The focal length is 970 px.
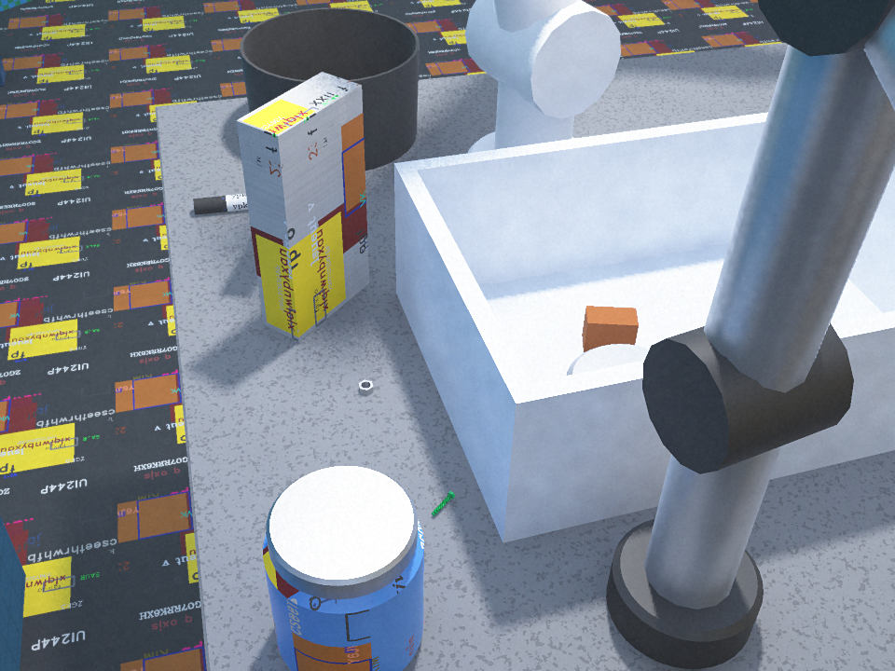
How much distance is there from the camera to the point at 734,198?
815 mm

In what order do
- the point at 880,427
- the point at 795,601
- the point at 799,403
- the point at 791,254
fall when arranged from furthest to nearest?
the point at 880,427 > the point at 795,601 > the point at 799,403 > the point at 791,254

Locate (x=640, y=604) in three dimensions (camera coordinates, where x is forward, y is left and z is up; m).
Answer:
(0.528, -0.104, -0.146)

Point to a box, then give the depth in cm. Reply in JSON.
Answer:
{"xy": [307, 201], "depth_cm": 68.1}

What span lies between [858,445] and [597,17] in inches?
14.96

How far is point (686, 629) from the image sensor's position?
517 millimetres

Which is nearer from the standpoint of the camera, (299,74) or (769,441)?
(769,441)

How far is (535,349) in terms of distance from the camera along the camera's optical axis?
735 millimetres

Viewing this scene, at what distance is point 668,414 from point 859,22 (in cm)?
20.7

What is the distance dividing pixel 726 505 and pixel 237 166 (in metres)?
0.623

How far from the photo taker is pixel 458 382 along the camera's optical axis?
640 millimetres

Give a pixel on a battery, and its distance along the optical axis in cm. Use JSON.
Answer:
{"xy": [220, 204], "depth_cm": 86.4}

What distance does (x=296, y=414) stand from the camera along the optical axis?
68.2 cm

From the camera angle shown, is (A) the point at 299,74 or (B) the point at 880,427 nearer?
(B) the point at 880,427

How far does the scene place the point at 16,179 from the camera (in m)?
2.267

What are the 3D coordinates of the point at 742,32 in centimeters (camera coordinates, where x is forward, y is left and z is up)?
(299.9, -90.8, 93.4)

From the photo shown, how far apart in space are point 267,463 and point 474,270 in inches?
9.38

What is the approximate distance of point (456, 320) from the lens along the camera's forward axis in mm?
616

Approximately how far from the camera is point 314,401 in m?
0.692
